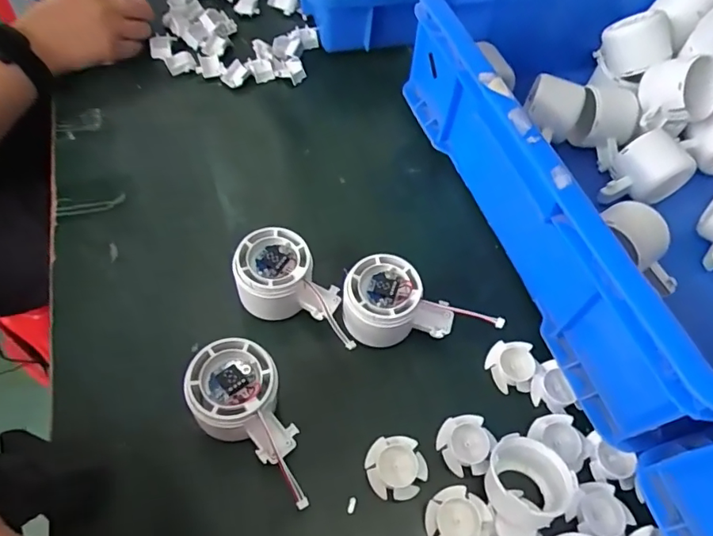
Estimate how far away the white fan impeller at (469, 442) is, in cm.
35.9
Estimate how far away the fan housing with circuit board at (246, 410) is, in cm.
33.6
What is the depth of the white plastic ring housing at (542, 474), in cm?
33.4
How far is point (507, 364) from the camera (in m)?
0.387
